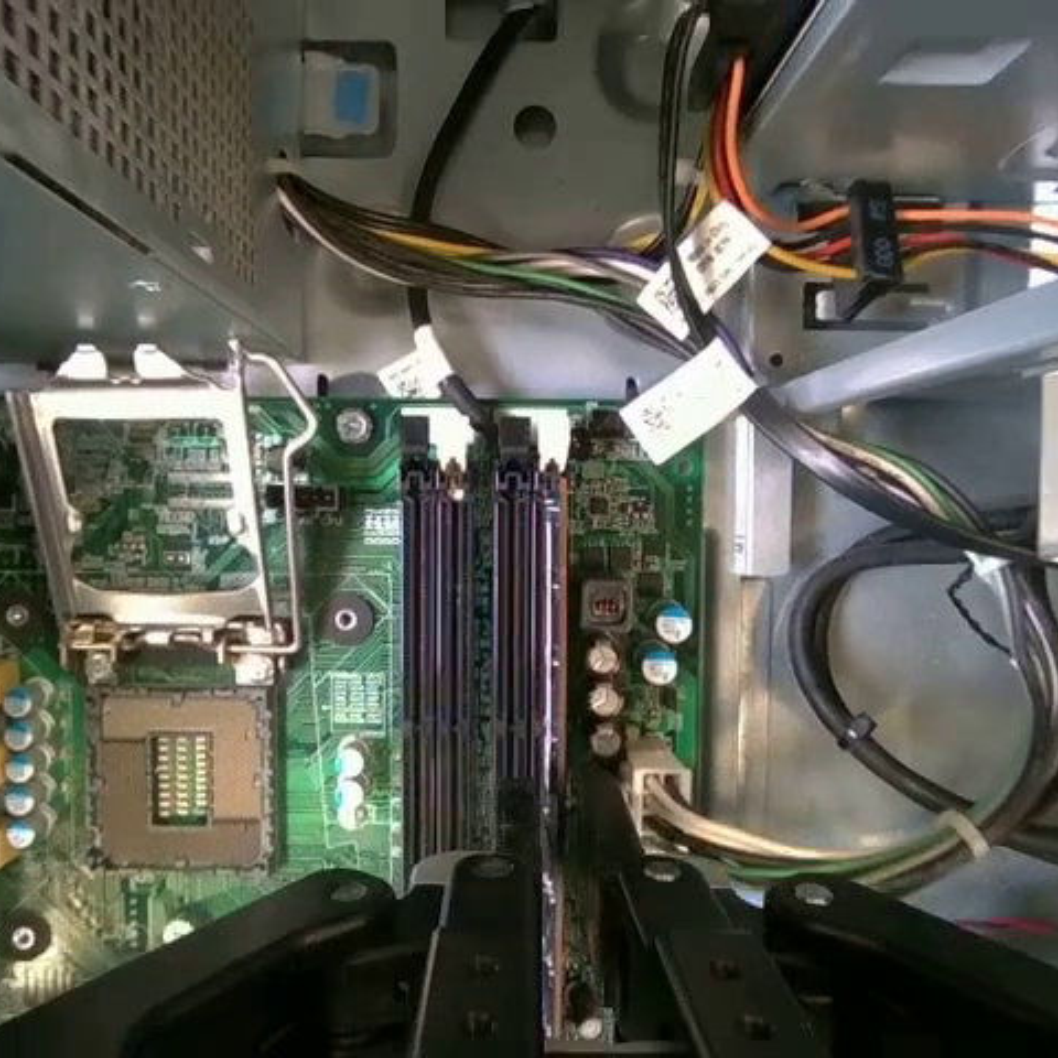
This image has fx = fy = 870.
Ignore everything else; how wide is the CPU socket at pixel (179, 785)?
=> 40 millimetres.
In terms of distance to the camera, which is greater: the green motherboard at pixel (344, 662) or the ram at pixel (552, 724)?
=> The green motherboard.
